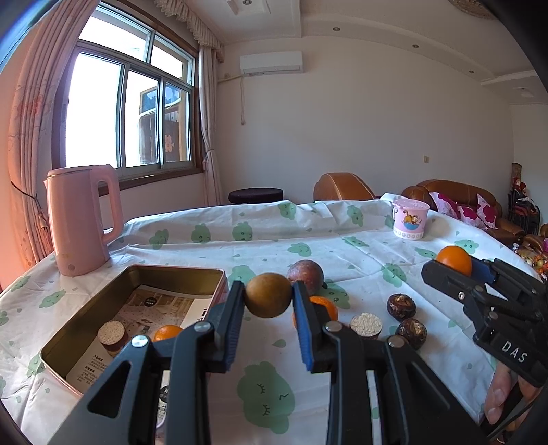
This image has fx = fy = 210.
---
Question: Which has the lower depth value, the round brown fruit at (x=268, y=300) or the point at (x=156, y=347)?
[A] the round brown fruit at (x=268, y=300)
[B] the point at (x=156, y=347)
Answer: B

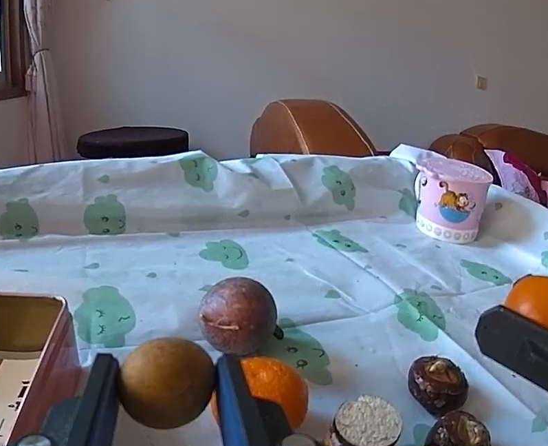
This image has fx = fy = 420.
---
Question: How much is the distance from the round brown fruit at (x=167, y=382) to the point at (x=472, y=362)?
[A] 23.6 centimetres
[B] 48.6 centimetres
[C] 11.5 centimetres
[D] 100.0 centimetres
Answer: A

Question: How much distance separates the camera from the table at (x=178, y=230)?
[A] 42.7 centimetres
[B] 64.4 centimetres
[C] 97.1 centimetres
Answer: A

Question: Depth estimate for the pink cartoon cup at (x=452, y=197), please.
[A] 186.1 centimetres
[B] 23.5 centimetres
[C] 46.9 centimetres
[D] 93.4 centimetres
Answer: C

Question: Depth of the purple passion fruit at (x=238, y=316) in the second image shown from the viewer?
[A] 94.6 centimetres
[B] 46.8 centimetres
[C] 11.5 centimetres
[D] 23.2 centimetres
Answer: D

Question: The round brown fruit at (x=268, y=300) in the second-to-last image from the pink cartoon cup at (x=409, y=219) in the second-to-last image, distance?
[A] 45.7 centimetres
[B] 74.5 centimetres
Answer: A

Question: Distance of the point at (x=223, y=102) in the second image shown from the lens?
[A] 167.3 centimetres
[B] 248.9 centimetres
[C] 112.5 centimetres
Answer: B

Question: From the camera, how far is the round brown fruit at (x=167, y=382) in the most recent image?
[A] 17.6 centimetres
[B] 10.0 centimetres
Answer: B

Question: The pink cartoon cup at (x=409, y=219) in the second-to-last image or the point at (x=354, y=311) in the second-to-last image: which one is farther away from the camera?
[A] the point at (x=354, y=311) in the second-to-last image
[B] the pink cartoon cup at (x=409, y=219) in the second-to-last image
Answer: B

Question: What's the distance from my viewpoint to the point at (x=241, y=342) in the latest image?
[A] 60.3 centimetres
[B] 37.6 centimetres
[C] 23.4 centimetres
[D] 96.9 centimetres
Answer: C

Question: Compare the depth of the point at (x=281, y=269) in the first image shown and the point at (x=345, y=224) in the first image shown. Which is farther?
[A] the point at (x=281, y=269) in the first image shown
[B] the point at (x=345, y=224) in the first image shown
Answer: B

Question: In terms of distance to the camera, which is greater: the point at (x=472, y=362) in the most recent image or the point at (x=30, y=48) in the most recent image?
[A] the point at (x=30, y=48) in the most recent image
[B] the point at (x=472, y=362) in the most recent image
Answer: A

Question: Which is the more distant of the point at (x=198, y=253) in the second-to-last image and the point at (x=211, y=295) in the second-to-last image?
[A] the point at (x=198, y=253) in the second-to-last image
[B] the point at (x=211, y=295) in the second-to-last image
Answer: A

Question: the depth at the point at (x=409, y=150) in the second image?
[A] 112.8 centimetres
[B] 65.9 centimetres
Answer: B

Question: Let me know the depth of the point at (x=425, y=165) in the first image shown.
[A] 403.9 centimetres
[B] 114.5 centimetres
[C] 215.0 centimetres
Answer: C

